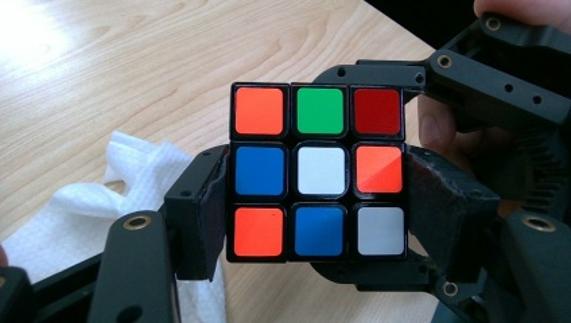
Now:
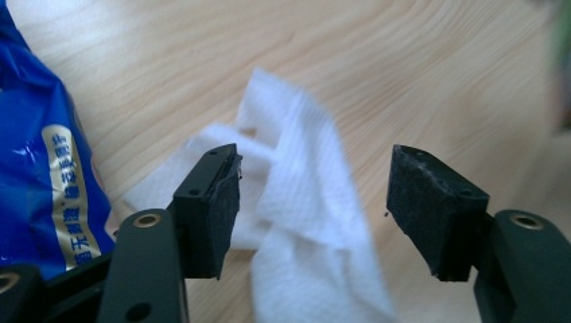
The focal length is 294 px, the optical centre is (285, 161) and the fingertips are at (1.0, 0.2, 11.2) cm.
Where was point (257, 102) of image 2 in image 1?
[117, 159]
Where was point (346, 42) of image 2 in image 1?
[227, 91]
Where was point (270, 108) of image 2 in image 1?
[127, 163]
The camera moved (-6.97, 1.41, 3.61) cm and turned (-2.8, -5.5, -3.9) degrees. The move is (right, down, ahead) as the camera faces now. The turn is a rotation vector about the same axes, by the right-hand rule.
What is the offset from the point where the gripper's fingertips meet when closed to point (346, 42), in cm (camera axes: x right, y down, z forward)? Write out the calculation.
Same point in image 1: (227, 91)
Lens distortion: small
Corrected for the turn = (227, 91) rotated by (2.8, 5.5, 3.9) degrees = (261, 74)
Parallax in x = 261 - 346 = -85 px
Pixels from centre = 261 - 285 = -24 px
Depth = (focal length * move right - pixels from centre * move ahead) / parallax = (294 * (-6.97) - (-24) * 3.61) / (-85) = (-2049.18 - (-86.64)) / (-85) = -1962.54 / (-85) = 23.1 cm
Right of the camera: about 4.9 cm
Down from the camera: about -9.5 cm
Offset = (right, down, depth) - fingertips = (4.9, -9.5, 23.1) - (1.0, 0.2, 11.2) = (3.9, -9.7, 11.9) cm
Between the fingers? no
